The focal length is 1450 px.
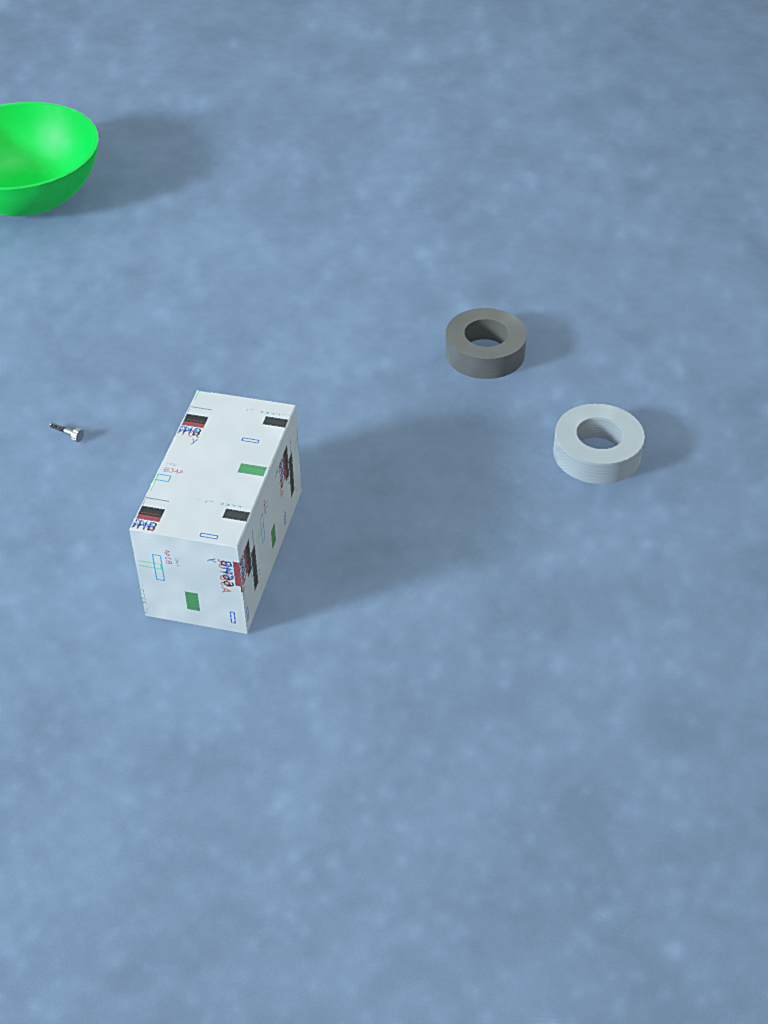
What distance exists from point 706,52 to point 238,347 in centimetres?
60.5

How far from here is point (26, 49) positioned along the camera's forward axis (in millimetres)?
1390

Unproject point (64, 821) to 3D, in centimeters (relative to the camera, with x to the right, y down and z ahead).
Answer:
(-17.5, 16.9, 79.2)

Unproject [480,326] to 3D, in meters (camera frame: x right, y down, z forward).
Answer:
(0.071, -0.137, 1.072)

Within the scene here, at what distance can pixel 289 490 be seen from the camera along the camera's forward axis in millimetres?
933

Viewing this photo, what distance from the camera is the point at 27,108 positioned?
4.028 ft

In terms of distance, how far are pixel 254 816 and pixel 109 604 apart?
0.183 metres

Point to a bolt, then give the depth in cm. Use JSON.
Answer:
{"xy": [74, 433], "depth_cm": 99.8}

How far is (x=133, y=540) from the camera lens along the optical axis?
2.771 feet

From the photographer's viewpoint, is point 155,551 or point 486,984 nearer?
point 486,984

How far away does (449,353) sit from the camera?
3.461 feet

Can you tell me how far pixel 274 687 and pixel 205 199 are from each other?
0.517 m

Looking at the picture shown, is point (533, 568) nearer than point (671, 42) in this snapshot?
Yes

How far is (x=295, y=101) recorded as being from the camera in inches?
52.01

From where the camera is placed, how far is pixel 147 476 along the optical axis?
0.980m

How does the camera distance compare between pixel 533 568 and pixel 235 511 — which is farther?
pixel 533 568

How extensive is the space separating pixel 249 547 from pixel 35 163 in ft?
1.784

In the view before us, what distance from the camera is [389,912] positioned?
2.472ft
